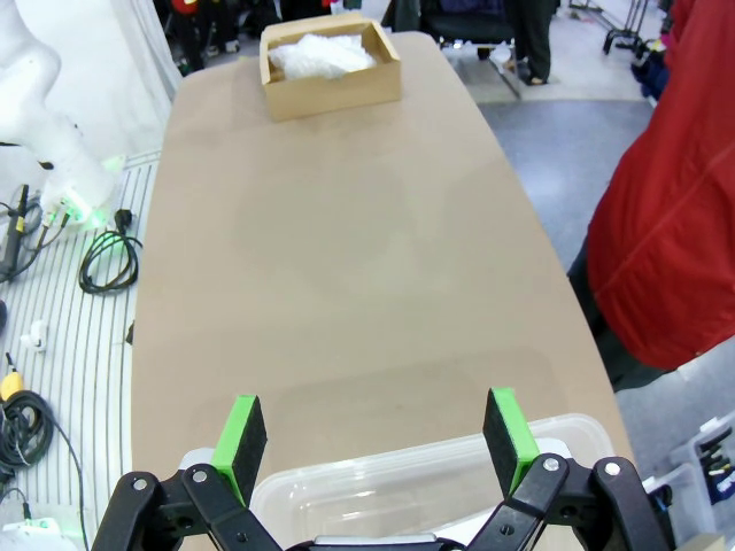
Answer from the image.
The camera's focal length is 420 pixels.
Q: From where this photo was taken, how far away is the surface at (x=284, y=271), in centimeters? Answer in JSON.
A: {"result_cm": 55.3}
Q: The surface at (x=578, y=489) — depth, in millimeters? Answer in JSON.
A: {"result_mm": 84}
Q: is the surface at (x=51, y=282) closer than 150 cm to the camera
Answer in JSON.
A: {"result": true}
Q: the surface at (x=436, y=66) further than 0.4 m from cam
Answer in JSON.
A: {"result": true}
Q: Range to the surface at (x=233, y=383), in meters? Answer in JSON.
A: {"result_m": 0.477}
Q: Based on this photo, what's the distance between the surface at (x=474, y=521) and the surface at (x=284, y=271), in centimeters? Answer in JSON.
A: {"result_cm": 38.7}
